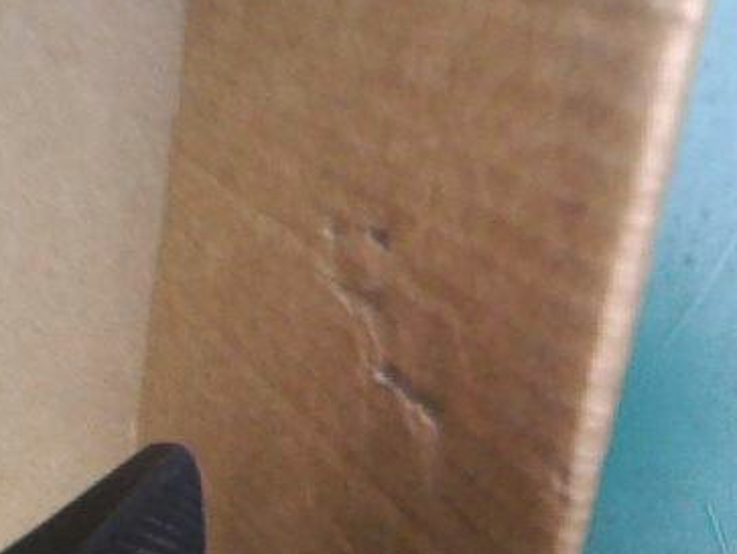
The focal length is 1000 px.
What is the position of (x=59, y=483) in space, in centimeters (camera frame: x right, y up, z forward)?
(-6.6, -4.5, 22.7)

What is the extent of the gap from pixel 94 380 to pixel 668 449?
124mm

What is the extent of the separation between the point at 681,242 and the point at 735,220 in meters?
0.012

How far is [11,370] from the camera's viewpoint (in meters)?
0.227

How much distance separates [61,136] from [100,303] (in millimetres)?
36

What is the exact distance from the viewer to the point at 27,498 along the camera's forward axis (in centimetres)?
22.9

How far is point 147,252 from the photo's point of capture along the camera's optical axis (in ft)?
0.724

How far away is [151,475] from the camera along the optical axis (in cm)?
11.0

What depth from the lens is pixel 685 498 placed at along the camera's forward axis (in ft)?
0.680

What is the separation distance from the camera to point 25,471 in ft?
0.750

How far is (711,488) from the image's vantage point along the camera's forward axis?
0.206 m

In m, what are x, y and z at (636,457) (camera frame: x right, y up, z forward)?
(0.057, -0.038, 0.208)

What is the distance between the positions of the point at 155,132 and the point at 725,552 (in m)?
0.149

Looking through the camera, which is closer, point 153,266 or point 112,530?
point 112,530

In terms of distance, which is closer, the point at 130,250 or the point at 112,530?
the point at 112,530

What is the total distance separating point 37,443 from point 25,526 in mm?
19

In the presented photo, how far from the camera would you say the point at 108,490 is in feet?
0.353

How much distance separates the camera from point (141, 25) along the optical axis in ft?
0.709

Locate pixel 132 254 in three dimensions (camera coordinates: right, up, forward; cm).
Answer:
(-5.0, 0.5, 22.1)

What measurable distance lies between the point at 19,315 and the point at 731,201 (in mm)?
153
